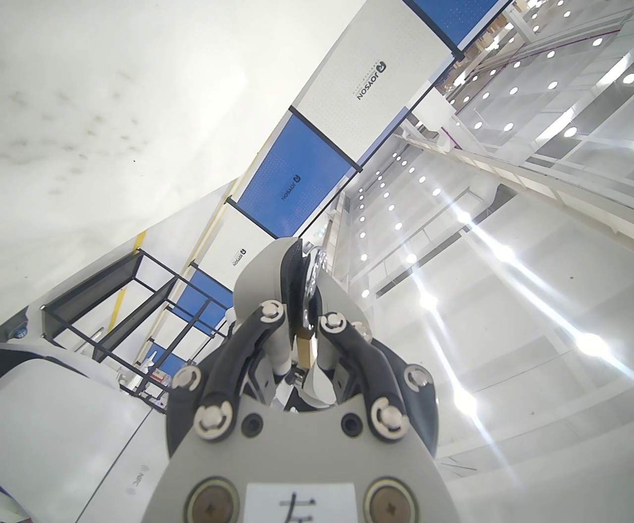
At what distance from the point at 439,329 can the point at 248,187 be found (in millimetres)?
7111

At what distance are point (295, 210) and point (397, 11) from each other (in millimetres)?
2321

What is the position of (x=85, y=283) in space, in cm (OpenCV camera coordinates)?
(-156.9, 15.1, 158.6)

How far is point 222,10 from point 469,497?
30.456 feet

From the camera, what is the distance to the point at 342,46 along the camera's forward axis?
2283 mm

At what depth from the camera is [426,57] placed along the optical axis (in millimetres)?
2155

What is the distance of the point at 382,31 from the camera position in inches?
84.04

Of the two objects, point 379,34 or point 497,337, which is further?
point 497,337

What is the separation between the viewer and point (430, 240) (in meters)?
8.338

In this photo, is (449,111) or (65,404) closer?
(65,404)

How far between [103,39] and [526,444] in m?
8.925

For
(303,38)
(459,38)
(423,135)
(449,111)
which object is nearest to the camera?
(303,38)

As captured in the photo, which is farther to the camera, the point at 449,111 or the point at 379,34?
the point at 449,111

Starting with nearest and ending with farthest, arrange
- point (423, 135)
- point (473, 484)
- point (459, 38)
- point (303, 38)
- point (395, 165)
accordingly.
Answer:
point (303, 38) < point (459, 38) < point (473, 484) < point (423, 135) < point (395, 165)

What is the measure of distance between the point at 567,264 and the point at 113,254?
978.6cm

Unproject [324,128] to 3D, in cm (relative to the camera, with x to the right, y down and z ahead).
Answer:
(18.1, -156.1, 273.5)

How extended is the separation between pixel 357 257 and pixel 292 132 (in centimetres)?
762.9

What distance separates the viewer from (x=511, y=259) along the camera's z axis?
6987 mm

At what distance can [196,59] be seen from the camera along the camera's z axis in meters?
0.171

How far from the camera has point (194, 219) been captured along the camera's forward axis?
9.433 ft

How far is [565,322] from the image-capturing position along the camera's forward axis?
5.737 meters

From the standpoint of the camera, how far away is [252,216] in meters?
3.591

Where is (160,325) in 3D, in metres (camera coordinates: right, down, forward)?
(-3.682, 1.582, 5.768)
